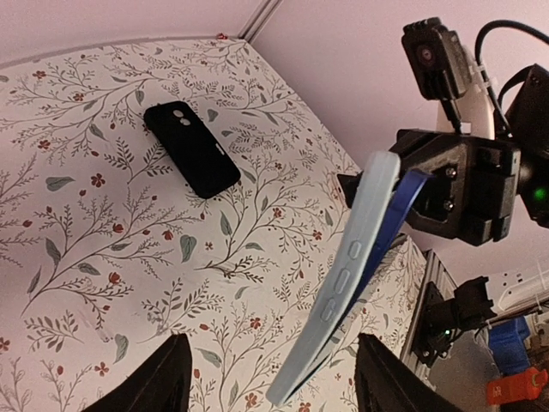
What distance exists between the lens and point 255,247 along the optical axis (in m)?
0.364

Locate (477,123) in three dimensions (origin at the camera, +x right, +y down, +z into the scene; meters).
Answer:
(0.141, -0.054, 0.162)

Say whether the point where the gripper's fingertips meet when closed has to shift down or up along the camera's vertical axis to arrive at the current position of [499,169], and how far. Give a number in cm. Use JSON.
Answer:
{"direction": "up", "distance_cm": 7.2}

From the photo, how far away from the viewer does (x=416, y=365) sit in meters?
0.424

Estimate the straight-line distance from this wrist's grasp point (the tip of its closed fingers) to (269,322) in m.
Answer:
0.244

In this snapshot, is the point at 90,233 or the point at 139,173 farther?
the point at 139,173

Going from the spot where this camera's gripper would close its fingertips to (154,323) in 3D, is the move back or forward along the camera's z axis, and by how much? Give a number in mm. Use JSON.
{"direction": "forward", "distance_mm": 155}

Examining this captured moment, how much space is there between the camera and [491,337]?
0.645 metres

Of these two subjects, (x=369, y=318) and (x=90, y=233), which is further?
(x=369, y=318)

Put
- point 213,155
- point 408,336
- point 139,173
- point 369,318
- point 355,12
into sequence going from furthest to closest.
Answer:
1. point 355,12
2. point 408,336
3. point 369,318
4. point 213,155
5. point 139,173

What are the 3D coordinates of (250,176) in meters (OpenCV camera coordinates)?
(-0.032, -0.037, 0.421)

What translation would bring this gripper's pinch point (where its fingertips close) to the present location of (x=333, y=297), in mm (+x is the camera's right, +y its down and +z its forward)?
(24, -15, 15)

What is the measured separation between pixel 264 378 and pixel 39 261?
25.9 centimetres

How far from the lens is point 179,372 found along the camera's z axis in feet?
0.268

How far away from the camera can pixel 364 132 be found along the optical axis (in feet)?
2.085

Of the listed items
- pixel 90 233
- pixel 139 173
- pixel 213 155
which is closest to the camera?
pixel 90 233

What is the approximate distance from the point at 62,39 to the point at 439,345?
0.873m

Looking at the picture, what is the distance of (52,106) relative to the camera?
28.1 cm

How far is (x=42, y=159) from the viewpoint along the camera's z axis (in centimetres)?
24.9

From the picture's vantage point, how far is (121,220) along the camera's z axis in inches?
10.97

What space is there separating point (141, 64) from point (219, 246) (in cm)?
31.8

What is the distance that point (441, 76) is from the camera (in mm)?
152

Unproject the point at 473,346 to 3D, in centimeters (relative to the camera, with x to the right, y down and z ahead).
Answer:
(53.7, 38.5, 58.9)

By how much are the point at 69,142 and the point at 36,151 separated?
4.2cm

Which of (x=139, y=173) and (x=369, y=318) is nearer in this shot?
(x=139, y=173)

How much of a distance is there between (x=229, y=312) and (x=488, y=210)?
0.262 metres

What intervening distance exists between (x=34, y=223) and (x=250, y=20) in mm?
659
